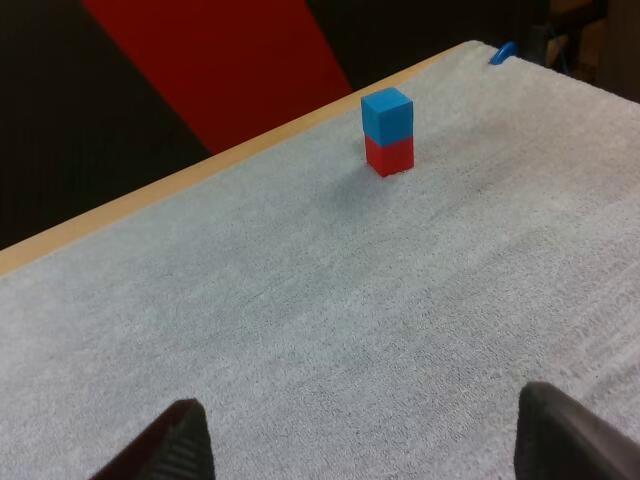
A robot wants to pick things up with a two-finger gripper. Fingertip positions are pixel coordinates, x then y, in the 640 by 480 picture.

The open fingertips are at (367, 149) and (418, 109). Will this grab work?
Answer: Yes

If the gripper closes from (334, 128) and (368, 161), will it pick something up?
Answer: No

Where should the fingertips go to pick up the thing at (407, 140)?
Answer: [[357, 137], [418, 117]]

